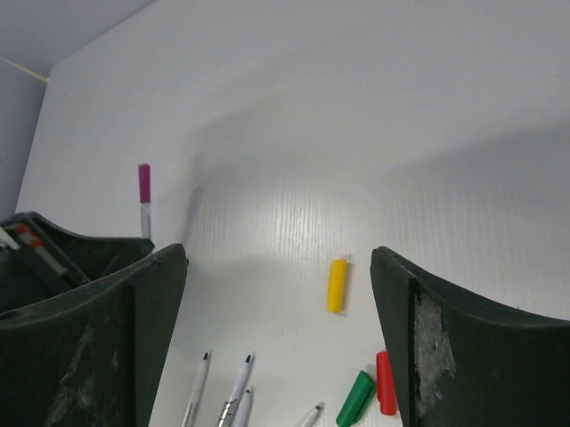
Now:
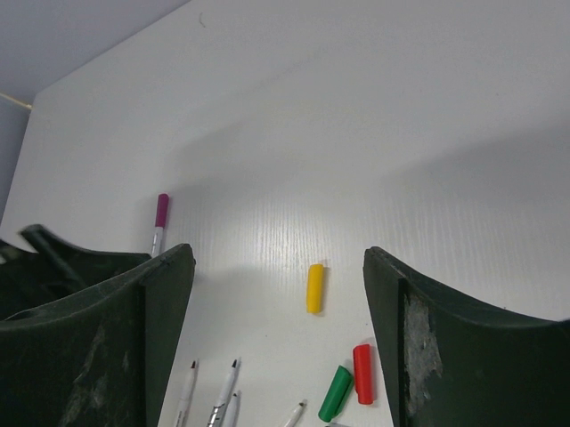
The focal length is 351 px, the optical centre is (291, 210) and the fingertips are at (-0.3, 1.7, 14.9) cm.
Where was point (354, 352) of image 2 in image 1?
[378, 358]
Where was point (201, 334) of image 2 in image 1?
[214, 325]
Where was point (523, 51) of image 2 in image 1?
out of view
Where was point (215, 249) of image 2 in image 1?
[230, 237]
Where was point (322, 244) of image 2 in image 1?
[347, 237]
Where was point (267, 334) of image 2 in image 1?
[284, 330]
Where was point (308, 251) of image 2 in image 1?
[331, 244]
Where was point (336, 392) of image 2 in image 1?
[356, 398]
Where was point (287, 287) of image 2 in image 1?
[306, 282]
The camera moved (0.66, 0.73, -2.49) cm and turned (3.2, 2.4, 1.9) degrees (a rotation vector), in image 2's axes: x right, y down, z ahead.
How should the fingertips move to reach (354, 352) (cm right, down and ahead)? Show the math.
Match in image 1: (378, 358)
Lens distortion: small
Corrected for the turn = (378, 358) rotated by (-3.2, -2.4, -1.9) degrees = (370, 377)
Parallax in y = 377 - 352 = 25 px
Pixels from centre = 377 - 210 = 167 px
Depth = (focal length * move down - pixels from centre * move ahead) / parallax = (351 * 0.73 - 167 * (-2.49)) / 25 = (256.23 - (-415.83)) / 25 = 672.06 / 25 = 26.9 cm
Right of the camera = (x - centre x) * depth / focal length = (354 - 291) * 26.9 / 351 = 4.8 cm
Down from the camera = (y - centre y) * depth / focal length = (352 - 210) * 26.9 / 351 = 10.9 cm
Offset = (right, down, depth) - fingertips = (4.8, 10.9, 26.9) - (-0.3, 1.7, 14.9) = (5.1, 9.2, 12.0) cm
Between the fingers? no
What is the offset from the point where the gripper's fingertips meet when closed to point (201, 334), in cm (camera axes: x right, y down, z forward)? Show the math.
Match in image 1: (214, 325)
Lens distortion: small
Corrected for the turn = (214, 325) rotated by (-3.2, -2.4, -1.9) degrees = (201, 351)
Parallax in y = 351 - 334 = 17 px
Pixels from centre = 351 - 210 = 141 px
Depth = (focal length * move down - pixels from centre * move ahead) / parallax = (351 * 0.73 - 141 * (-2.49)) / 17 = (256.23 - (-351.09)) / 17 = 607.32 / 17 = 35.7 cm
Right of the camera = (x - centre x) * depth / focal length = (201 - 291) * 35.7 / 351 = -9.2 cm
Down from the camera = (y - centre y) * depth / focal length = (334 - 210) * 35.7 / 351 = 12.6 cm
Offset = (right, down, depth) - fingertips = (-9.2, 12.6, 35.7) - (-0.3, 1.7, 14.9) = (-8.9, 10.9, 20.8) cm
Between the fingers? no
